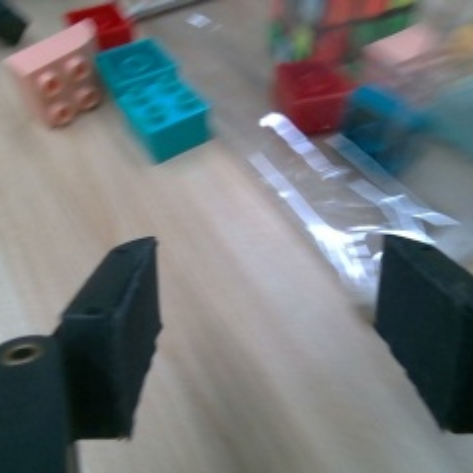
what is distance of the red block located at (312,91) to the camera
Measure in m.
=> 0.198 metres
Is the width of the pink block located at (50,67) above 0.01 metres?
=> yes
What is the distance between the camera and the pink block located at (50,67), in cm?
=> 19.5 centimetres
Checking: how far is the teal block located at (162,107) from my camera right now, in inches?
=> 7.4 inches
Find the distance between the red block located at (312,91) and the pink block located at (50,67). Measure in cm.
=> 12.1 centimetres
